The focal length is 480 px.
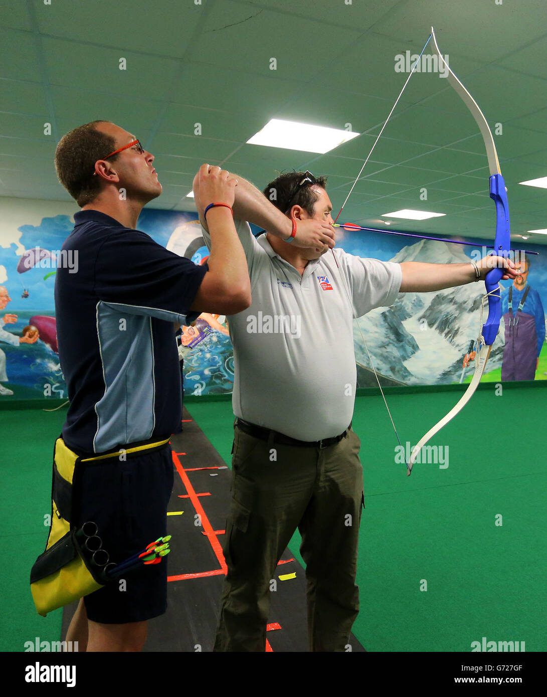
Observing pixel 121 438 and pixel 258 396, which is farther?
pixel 258 396

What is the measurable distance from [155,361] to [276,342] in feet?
1.12

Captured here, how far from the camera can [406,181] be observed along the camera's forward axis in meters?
4.91

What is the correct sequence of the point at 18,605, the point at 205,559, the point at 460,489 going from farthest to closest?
the point at 460,489
the point at 205,559
the point at 18,605

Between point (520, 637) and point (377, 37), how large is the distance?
267 centimetres

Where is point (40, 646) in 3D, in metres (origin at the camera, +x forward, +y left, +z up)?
(1.70, 0.83, -1.06)

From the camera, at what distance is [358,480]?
4.53 ft

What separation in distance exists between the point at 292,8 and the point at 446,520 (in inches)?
112

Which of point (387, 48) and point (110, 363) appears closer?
point (110, 363)

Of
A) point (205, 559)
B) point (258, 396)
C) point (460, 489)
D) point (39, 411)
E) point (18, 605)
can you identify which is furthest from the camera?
point (39, 411)

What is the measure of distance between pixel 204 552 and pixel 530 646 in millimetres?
1452

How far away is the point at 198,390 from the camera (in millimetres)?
6793

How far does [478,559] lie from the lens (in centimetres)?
247

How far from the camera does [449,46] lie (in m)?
2.38

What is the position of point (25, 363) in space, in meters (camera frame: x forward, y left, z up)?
(6.05, 3.15, -0.19)

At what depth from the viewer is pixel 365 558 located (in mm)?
2457

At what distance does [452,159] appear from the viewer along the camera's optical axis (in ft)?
13.6

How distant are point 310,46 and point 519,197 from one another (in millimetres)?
4264

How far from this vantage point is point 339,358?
52.9 inches

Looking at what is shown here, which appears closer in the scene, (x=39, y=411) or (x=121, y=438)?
(x=121, y=438)

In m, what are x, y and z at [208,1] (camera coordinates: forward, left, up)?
(2.02, 0.27, 1.47)

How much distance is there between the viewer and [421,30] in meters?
2.23

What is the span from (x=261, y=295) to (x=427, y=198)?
16.7 feet
